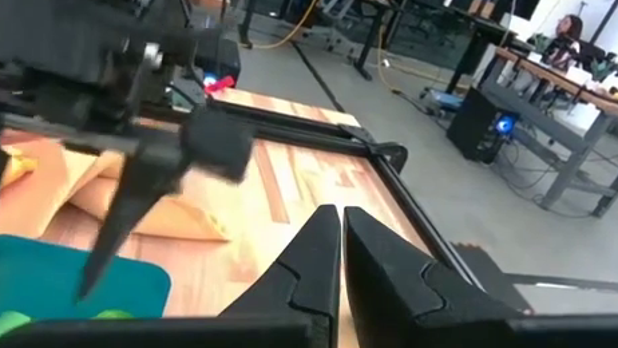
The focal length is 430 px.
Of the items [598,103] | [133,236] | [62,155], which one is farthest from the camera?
[598,103]

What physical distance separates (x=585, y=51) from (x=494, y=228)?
1596 millimetres

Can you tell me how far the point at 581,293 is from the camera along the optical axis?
232.6 cm

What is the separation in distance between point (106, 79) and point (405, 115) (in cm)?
383.9

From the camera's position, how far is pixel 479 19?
3.645 metres

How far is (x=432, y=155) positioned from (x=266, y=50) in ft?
6.047

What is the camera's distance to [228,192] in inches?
20.56

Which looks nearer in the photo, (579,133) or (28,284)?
(28,284)

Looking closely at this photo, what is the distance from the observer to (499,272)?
7.219ft

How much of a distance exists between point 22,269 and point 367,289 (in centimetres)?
29.0

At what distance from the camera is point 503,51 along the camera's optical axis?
3323 mm

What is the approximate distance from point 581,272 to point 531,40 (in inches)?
77.61

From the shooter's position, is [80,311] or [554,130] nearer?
[80,311]

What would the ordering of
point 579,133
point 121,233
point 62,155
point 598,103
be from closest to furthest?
point 121,233
point 62,155
point 598,103
point 579,133

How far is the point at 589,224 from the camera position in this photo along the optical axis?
314.7cm

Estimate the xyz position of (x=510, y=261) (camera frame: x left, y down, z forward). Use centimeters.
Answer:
(-107.6, 46.5, 234.4)

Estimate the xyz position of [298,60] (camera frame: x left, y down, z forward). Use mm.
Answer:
(95, -1076, 4086)

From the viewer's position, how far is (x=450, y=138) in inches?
142.69

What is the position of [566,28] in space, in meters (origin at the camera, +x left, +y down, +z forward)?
(-2.046, -1.152, 3.363)

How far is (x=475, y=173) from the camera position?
3249 mm

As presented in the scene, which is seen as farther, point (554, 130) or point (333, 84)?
point (333, 84)

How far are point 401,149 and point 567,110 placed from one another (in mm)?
3200

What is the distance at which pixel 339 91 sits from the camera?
384.4 cm
